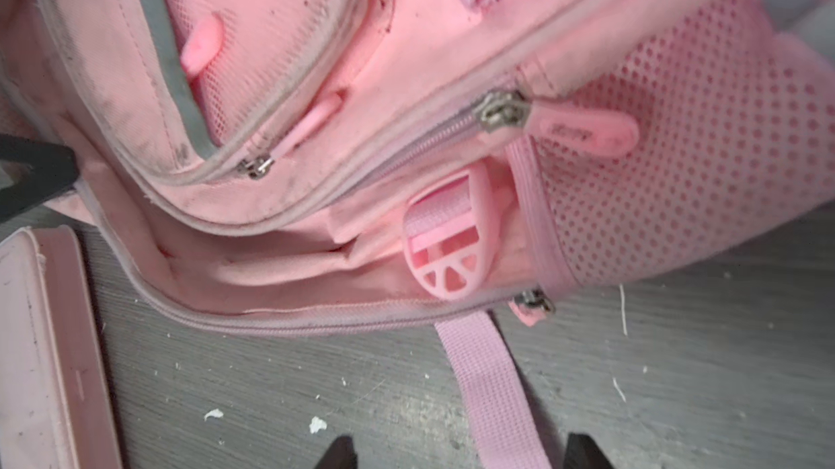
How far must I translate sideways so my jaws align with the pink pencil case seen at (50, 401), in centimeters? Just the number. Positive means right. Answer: -24.2
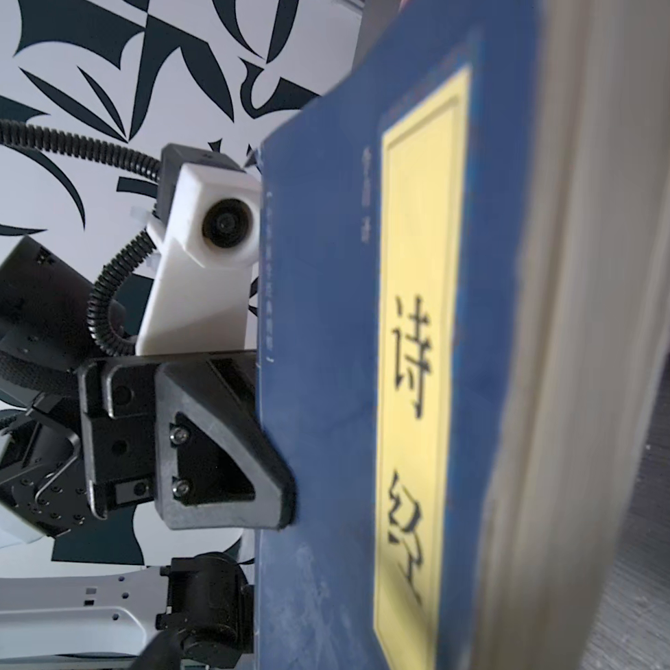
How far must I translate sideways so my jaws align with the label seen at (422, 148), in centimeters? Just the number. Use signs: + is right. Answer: 1.3
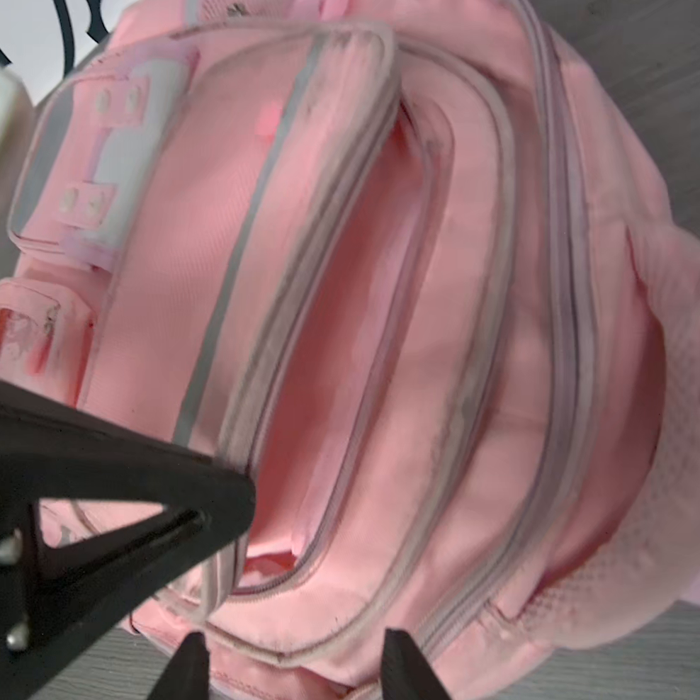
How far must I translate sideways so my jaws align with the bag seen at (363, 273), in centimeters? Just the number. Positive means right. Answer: 2.1
